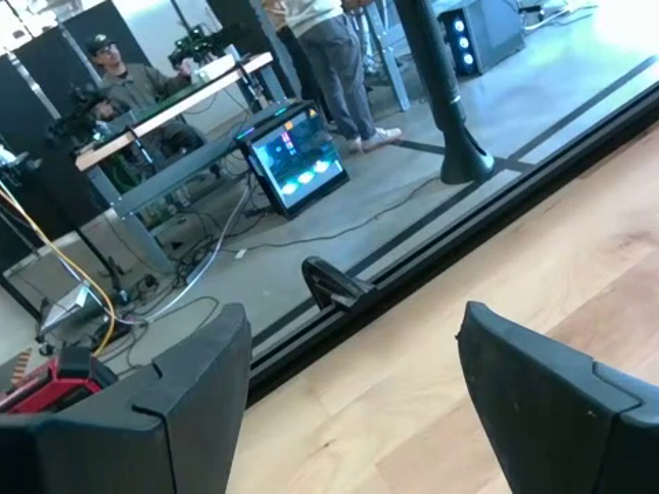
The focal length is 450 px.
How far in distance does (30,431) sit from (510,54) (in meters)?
3.811

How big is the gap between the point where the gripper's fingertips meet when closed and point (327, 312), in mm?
221

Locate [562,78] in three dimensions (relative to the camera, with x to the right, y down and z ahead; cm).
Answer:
(134.4, -97.4, 261.5)

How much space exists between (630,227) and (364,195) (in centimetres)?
223.9

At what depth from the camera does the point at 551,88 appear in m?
2.561

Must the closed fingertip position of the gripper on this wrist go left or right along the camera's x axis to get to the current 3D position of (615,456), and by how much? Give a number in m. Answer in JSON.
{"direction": "right", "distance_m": 0.031}

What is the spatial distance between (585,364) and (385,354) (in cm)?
21.6

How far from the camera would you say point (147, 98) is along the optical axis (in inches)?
106.29

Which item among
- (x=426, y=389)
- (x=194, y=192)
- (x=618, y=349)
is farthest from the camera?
(x=194, y=192)

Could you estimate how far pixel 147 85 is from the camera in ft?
8.908

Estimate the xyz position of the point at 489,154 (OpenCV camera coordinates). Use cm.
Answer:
(80.0, -46.5, 226.2)

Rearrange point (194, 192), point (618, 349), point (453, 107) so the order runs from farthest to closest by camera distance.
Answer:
point (194, 192) > point (453, 107) > point (618, 349)

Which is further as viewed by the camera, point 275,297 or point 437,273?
point 275,297

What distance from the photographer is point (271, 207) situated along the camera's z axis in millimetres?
2960

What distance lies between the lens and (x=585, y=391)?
6.5 cm

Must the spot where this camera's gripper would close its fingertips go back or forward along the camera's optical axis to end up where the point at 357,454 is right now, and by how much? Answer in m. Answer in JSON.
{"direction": "forward", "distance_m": 0.125}

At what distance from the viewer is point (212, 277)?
248.4cm

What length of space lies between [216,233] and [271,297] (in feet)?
3.364

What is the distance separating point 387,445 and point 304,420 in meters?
0.060

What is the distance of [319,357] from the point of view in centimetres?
31.0

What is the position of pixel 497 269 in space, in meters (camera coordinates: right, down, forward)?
(0.112, 0.015, 0.301)

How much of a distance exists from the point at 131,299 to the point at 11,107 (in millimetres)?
1446

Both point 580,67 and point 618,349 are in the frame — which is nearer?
point 618,349

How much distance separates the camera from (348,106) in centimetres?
277.9

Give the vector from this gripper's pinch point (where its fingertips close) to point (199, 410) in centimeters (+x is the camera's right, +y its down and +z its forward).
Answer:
(-2.6, 0.6, -4.1)

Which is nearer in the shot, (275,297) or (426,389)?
(426,389)

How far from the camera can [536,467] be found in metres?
0.076
